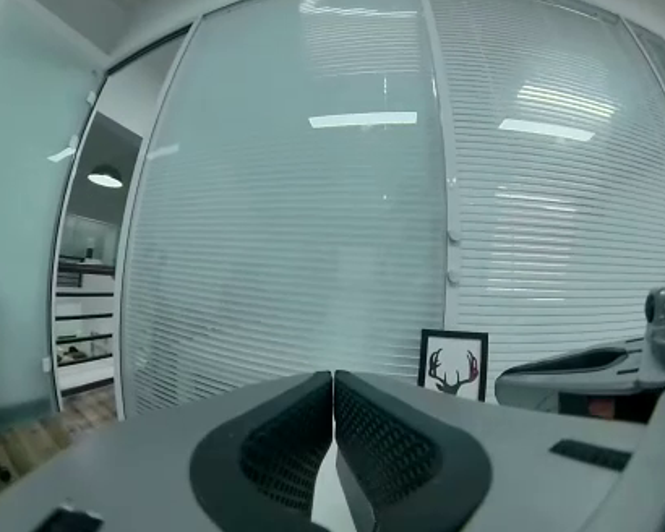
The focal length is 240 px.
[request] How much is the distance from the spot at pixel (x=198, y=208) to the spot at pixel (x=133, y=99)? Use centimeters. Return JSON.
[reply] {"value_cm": 144.9}
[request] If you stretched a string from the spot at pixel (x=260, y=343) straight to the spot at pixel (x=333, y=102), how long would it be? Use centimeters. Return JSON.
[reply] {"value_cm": 71.6}
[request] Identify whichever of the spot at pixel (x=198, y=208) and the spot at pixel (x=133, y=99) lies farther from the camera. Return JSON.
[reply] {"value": "spot at pixel (x=133, y=99)"}
